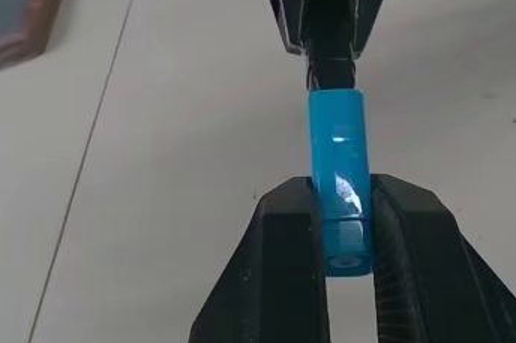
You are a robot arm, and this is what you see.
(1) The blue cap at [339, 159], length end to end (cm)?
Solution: 3.2 centimetres
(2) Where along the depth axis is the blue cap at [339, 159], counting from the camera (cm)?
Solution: 9.9 centimetres
